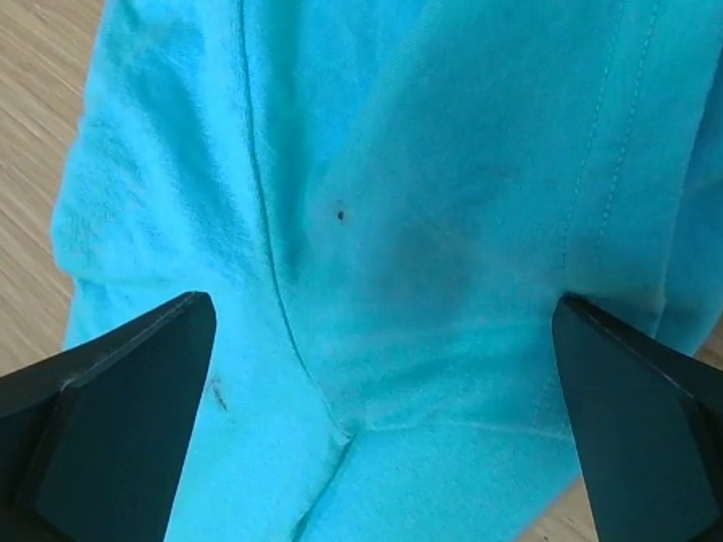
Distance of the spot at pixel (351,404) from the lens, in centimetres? 17.9 centimetres
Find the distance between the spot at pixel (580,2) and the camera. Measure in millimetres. 124 millimetres
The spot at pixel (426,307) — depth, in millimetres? 159 millimetres
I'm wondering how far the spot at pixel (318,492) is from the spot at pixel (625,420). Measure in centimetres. 11.7 centimetres
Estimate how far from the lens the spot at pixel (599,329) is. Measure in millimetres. 119 millimetres
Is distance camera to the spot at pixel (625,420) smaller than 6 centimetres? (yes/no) No
